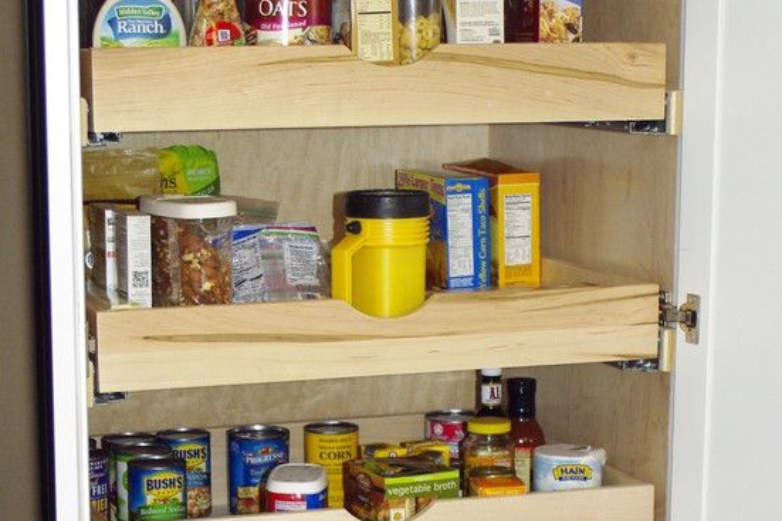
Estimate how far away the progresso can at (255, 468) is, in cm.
192.9
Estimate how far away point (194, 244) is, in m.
1.721
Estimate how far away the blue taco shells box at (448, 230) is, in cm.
189.4
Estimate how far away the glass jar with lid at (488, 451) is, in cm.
193.8
